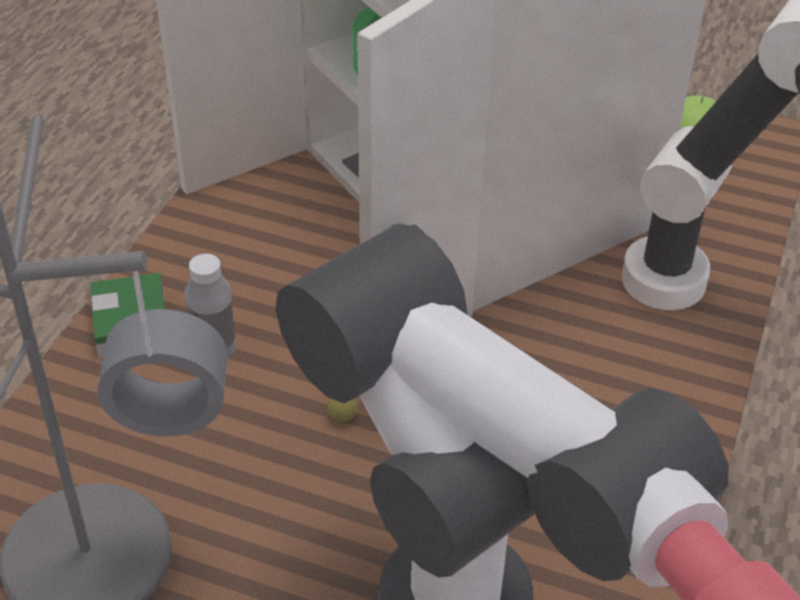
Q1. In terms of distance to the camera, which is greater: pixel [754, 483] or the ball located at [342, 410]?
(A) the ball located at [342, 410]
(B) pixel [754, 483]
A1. (B)

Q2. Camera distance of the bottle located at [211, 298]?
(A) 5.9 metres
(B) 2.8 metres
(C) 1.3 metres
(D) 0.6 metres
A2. (C)

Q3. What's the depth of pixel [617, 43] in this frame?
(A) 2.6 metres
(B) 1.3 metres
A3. (B)

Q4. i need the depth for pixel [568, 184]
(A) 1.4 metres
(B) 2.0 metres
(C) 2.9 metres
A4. (A)

